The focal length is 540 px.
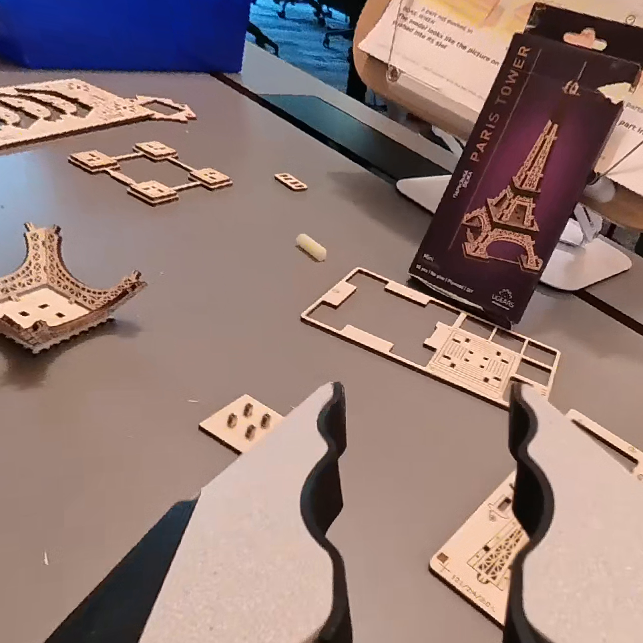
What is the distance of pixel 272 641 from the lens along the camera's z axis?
0.064m

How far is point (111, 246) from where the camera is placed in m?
0.395

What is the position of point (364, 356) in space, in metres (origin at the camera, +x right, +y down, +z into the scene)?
(0.029, 0.023, 0.337)

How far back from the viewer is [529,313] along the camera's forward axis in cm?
41.8

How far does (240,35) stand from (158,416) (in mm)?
642

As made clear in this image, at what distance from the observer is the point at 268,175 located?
1.796 feet

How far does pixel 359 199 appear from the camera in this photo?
54.2 cm

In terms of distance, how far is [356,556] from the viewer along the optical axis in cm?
21.5

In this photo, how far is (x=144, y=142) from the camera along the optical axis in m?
0.533

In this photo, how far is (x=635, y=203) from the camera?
1.216ft

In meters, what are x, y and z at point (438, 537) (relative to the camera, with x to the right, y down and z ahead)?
(0.053, 0.098, 0.226)

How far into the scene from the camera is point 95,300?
1.072 ft

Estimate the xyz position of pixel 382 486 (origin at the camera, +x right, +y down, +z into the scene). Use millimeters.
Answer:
(29, 80, 249)
